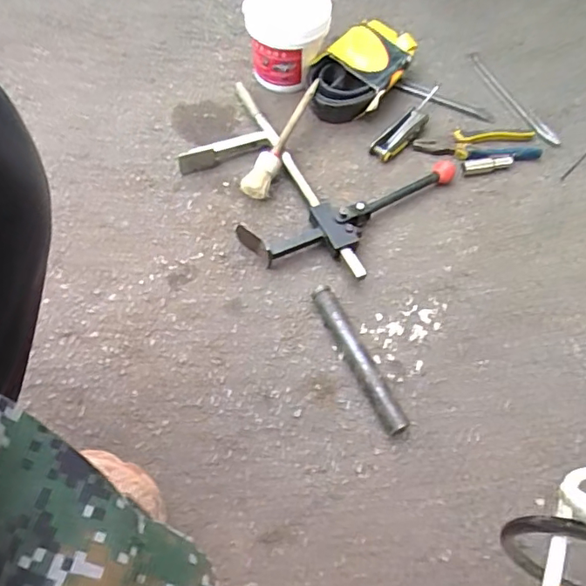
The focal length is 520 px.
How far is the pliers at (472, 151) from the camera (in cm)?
81.3
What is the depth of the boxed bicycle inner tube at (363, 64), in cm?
84.0
